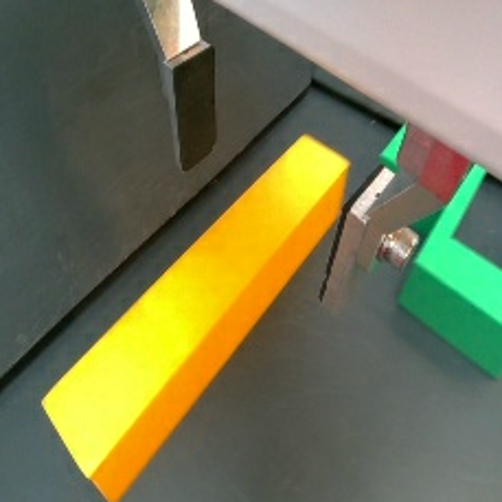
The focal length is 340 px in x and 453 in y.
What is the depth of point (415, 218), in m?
0.099
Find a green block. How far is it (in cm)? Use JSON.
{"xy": [472, 303], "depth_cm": 17.9}
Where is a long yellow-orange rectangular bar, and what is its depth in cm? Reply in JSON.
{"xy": [119, 402], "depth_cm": 14.8}
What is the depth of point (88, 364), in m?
0.157
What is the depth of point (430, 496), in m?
0.163
